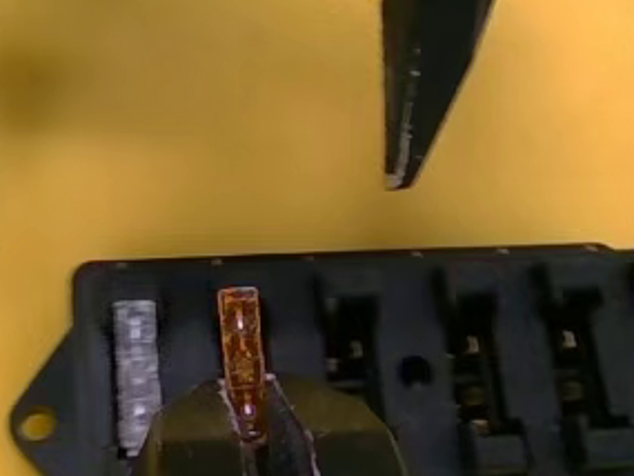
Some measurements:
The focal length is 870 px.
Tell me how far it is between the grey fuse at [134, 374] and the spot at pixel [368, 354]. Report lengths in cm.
3.4
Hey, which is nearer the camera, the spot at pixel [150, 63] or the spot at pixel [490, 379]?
spot at pixel [490, 379]
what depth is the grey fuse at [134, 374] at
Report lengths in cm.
11.8
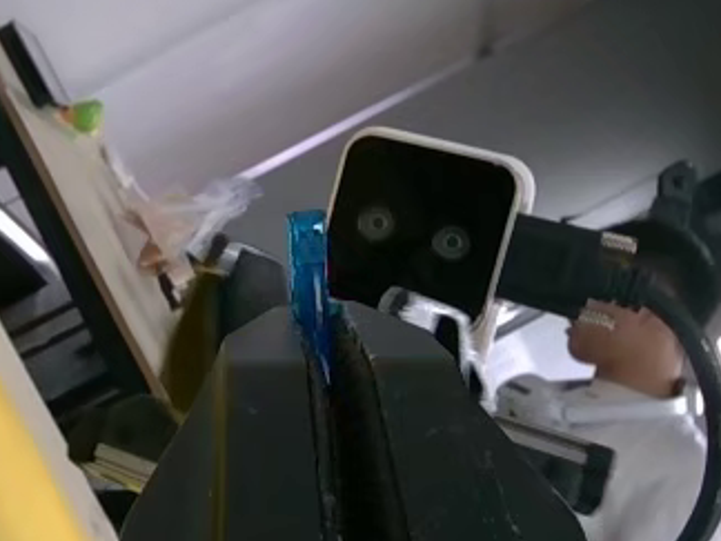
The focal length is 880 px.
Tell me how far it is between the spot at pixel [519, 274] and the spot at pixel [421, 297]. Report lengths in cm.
2.4
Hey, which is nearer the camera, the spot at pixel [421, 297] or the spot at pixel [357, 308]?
spot at pixel [357, 308]
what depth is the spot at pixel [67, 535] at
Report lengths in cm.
56.5
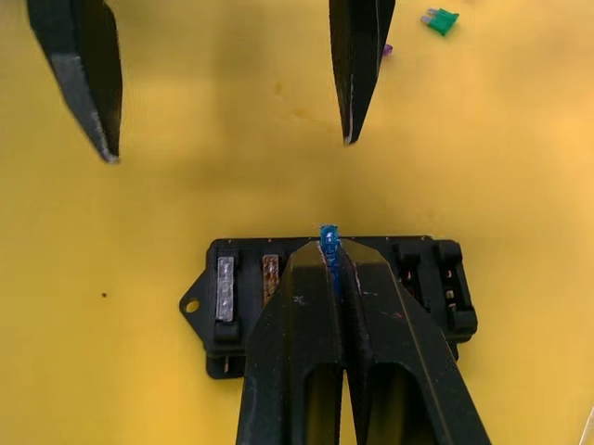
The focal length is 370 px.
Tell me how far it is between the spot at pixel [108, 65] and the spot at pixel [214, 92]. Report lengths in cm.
7.6
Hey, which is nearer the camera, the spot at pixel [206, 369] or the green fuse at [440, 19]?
spot at pixel [206, 369]
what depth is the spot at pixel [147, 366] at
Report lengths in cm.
12.3
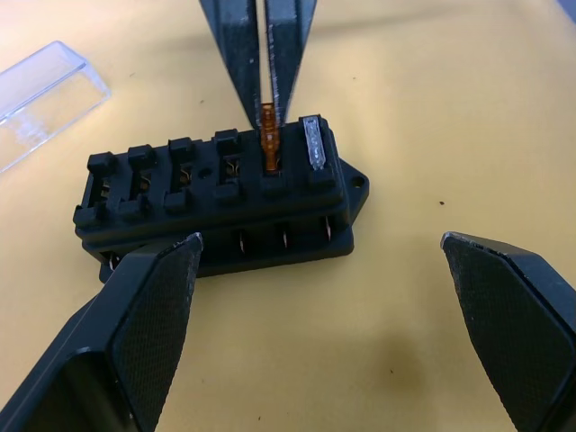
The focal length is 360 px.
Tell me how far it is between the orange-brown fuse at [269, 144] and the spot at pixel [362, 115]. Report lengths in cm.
6.5
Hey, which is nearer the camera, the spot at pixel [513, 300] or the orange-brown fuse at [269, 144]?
spot at pixel [513, 300]
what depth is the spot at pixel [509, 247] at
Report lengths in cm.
7.9
